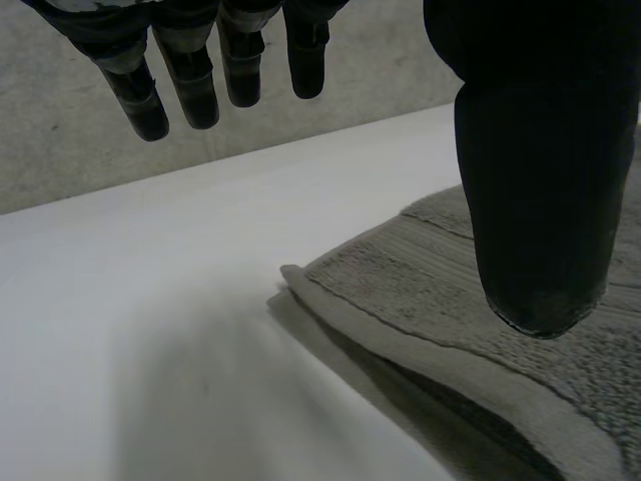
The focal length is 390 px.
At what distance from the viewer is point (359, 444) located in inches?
6.12

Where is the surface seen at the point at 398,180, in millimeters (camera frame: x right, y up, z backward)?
(88, 72, -451)

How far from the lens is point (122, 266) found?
13.57 inches

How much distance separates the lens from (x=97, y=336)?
252 mm

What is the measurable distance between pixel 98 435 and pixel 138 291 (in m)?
0.137

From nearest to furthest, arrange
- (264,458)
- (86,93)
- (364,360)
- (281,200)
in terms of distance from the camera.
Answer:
1. (264,458)
2. (364,360)
3. (281,200)
4. (86,93)

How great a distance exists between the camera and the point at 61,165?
0.570 meters

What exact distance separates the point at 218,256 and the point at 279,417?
0.617 ft

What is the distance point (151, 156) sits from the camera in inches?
24.63

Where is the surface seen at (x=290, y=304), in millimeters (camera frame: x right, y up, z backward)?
(-19, -38, -251)

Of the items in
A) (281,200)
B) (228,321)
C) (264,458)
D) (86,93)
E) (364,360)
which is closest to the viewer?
(264,458)

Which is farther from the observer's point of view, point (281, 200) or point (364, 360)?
point (281, 200)

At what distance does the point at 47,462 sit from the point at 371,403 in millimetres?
143

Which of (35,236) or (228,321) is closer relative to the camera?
(228,321)

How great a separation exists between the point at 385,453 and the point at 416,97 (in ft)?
2.674

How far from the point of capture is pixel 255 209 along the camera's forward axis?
16.85 inches

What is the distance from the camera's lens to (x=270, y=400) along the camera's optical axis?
7.17 inches

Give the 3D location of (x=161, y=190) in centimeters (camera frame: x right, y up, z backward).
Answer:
(-22.4, 7.4, -55.0)

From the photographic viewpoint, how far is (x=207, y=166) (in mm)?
644

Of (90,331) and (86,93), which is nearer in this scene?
(90,331)

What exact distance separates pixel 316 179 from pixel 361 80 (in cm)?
36.5

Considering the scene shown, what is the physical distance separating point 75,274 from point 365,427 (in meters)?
0.302

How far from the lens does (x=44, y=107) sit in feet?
1.766
